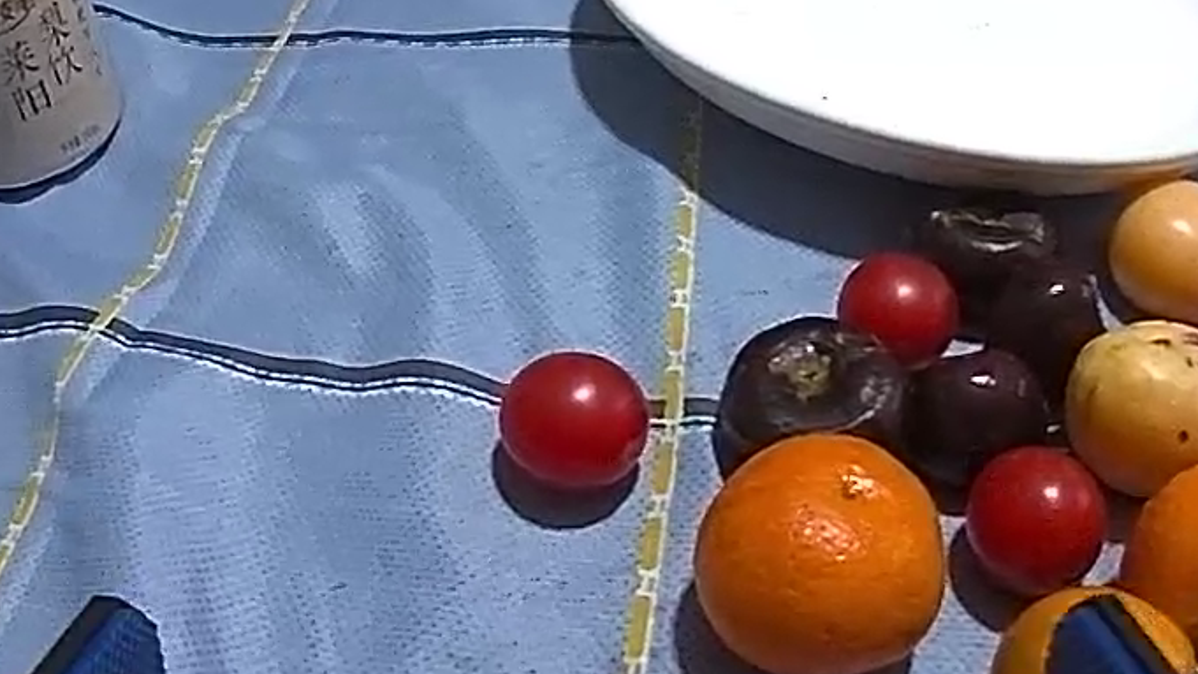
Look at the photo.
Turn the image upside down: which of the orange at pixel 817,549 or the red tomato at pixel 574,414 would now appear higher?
the orange
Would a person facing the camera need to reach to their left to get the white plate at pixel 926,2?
yes
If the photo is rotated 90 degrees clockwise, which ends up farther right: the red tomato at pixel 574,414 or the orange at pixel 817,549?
the red tomato
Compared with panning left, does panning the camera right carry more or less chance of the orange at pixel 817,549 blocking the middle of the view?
more
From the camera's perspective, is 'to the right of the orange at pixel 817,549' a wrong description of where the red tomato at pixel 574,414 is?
yes
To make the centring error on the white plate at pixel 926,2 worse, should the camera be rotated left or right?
left
